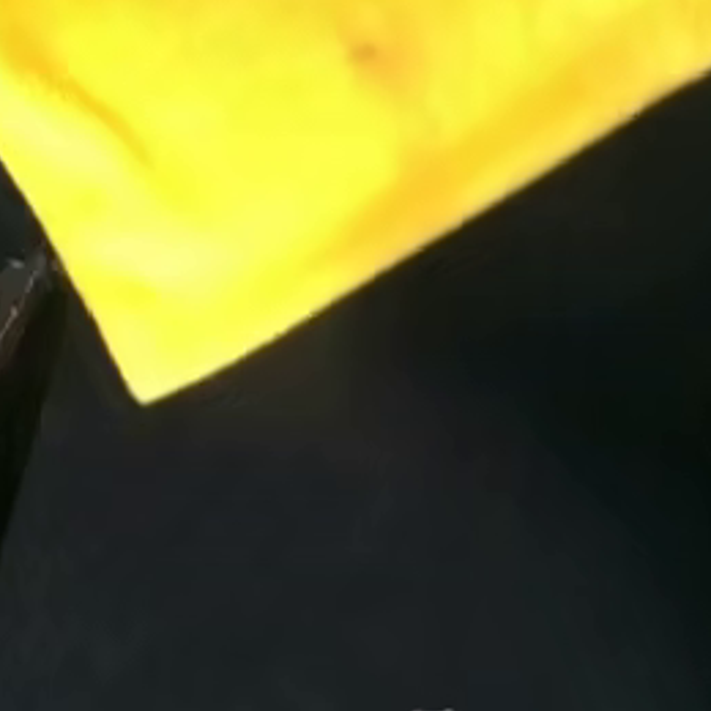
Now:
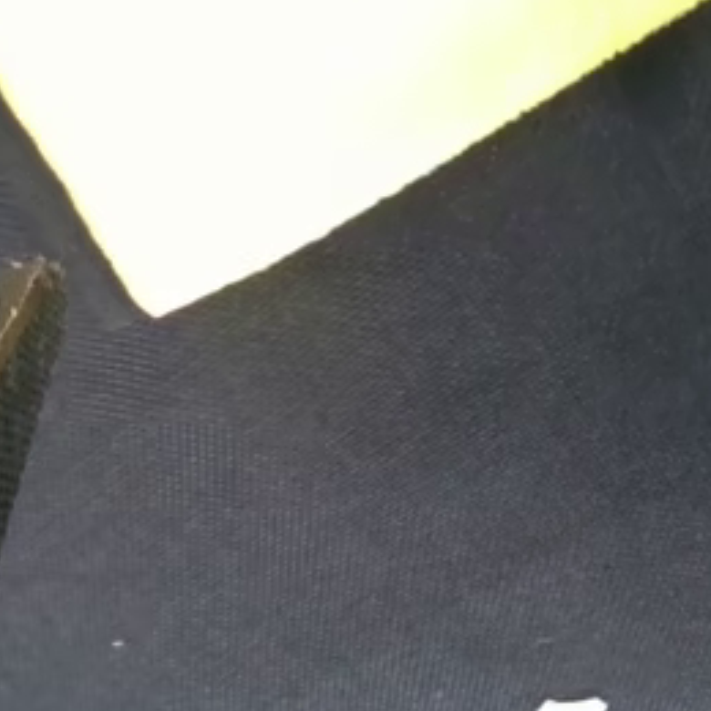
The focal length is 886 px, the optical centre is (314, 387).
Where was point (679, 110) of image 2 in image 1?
[451, 308]
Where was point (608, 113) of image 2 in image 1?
[411, 309]
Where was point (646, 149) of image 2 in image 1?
[435, 329]
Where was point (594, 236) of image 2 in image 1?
[409, 380]
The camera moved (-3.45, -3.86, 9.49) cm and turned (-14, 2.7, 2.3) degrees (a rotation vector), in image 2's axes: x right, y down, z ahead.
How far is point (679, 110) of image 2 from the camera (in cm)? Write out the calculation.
In image 1: (451, 308)
Lens distortion: small
With the camera's turn undone = (451, 308) rotated by (14, -2.7, -2.3) degrees = (407, 77)
Parallax in x = 407 − 679 = -272 px
Pixels from centre = 407 − 314 = 93 px
Depth = (focal length × move right − pixels from centre × move ahead) / parallax = (886 × (-3.45) − 93 × 9.49) / (-272) = (-3056.7 − 882.57) / (-272) = -3939.27 / (-272) = 14.5 cm
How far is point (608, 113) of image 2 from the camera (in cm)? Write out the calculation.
In image 1: (411, 309)
Lens distortion: small
With the camera's turn undone = (411, 309) rotated by (14, -2.7, -2.3) degrees = (365, 79)
Parallax in x = 365 − 608 = -243 px
Pixels from centre = 365 − 314 = 51 px
Depth = (focal length × move right − pixels from centre × move ahead) / parallax = (886 × (-3.45) − 51 × 9.49) / (-243) = (-3056.7 − 483.99) / (-243) = -3540.69 / (-243) = 14.6 cm
